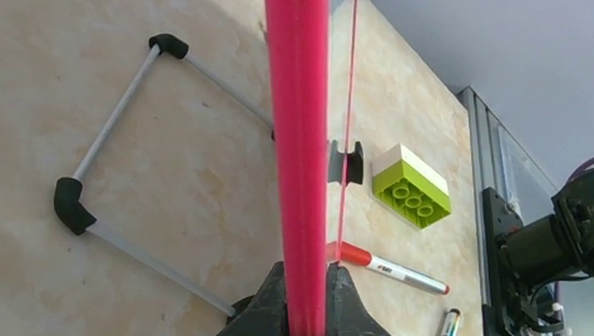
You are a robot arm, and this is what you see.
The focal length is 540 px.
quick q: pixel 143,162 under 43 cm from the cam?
yes

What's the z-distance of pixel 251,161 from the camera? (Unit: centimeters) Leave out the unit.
34.8

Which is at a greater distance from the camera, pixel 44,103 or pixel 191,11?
pixel 191,11

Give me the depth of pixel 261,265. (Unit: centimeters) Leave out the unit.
30.6

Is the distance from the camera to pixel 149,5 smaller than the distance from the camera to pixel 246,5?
yes

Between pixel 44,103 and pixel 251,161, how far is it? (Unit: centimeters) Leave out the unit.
12.9

